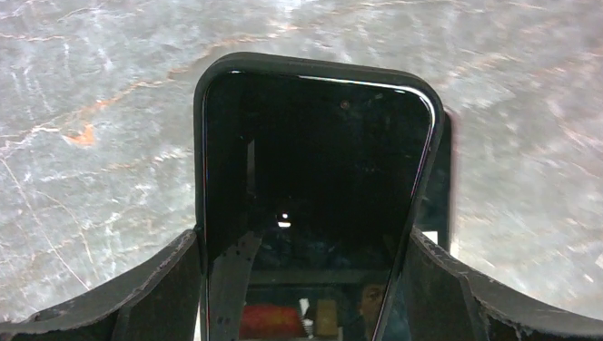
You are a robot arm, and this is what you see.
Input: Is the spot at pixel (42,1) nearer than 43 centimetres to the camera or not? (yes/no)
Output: Yes.
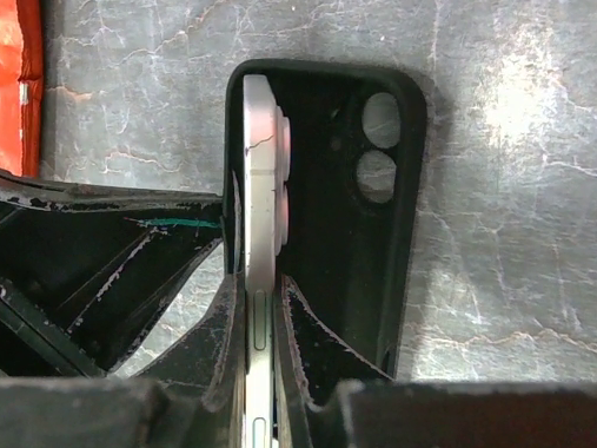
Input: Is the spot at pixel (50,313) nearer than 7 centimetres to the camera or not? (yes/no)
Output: No.
